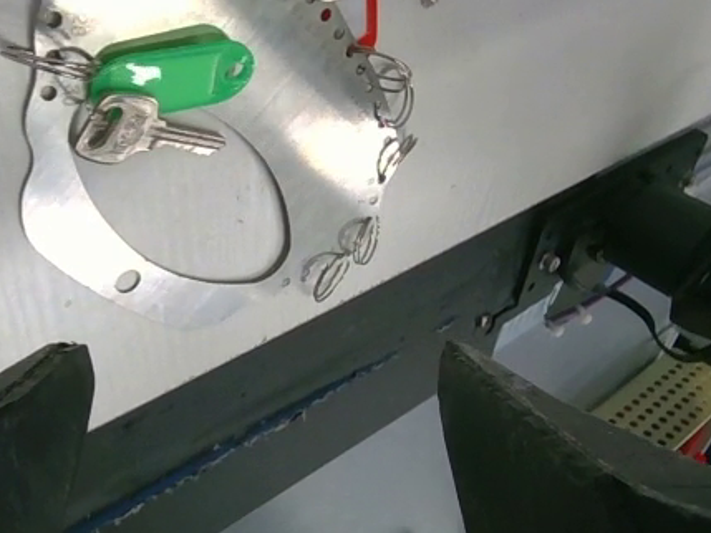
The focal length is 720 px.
<question>Does the surface at 158,194 lie beyond 30 cm of the camera?
(A) No (B) Yes</question>
<answer>(A)</answer>
<question>how far away is the surface at 158,194 from the surface at 73,318
(A) 10.2 cm (B) 2.3 cm (C) 4.9 cm</question>
<answer>(C)</answer>
<question>Compare the depth of the surface at 627,369 and the surface at 214,58; which is closer to the camera?
(A) the surface at 214,58 (B) the surface at 627,369</question>
<answer>(A)</answer>
<question>How far would I have to move to get from the surface at 140,525 to the surface at 627,369 in a straight line?
(A) 205.6 cm (B) 112.7 cm (C) 61.8 cm</question>
<answer>(C)</answer>
<question>Order the surface at 204,513 and the surface at 73,318 by distance to the camera: which is closest?
(A) the surface at 73,318 (B) the surface at 204,513</question>
<answer>(A)</answer>
